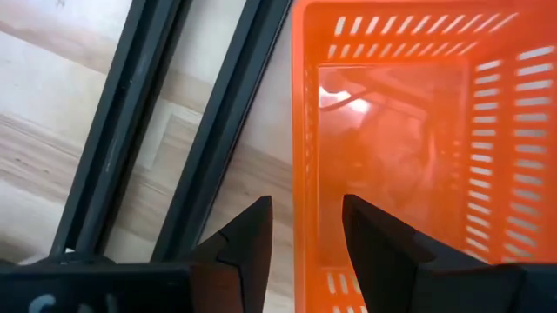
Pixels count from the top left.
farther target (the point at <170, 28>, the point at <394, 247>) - the point at <170, 28>
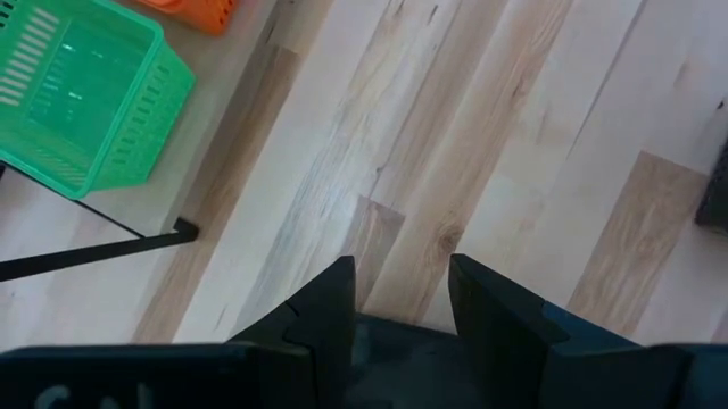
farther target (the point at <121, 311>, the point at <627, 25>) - the point at <121, 311>
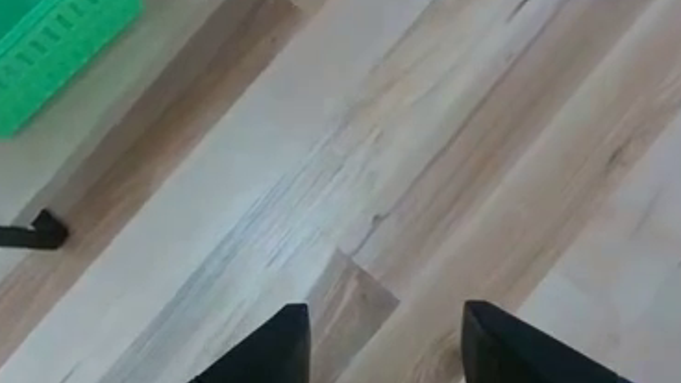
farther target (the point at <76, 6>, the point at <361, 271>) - the point at <361, 271>
